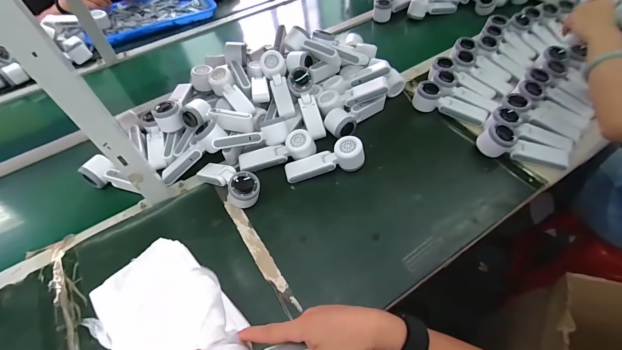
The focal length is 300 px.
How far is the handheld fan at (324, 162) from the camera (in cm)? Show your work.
Edges: (284, 167), (363, 150)
Actual span ≈ 17.1 cm
Span in pixels = sqrt((363 - 284)^2 + (167 - 150)^2) = 81 px
Distance = focal length * actual span / span in pixels = 300 * 17.1 / 81 = 63.3 cm
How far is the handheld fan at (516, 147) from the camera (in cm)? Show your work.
Edges: (477, 137), (568, 154)
Actual span ≈ 19.0 cm
Span in pixels = sqrt((568 - 477)^2 + (154 - 137)^2) = 93 px
Distance = focal length * actual span / span in pixels = 300 * 19.0 / 93 = 61.3 cm
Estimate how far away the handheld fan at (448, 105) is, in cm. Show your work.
Edges: (415, 90), (483, 124)
Actual span ≈ 17.8 cm
Span in pixels = sqrt((483 - 415)^2 + (124 - 90)^2) = 76 px
Distance = focal length * actual span / span in pixels = 300 * 17.8 / 76 = 70.3 cm
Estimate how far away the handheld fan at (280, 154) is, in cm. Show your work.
Edges: (239, 164), (313, 139)
Actual span ≈ 16.5 cm
Span in pixels = sqrt((313 - 239)^2 + (164 - 139)^2) = 78 px
Distance = focal length * actual span / span in pixels = 300 * 16.5 / 78 = 63.5 cm
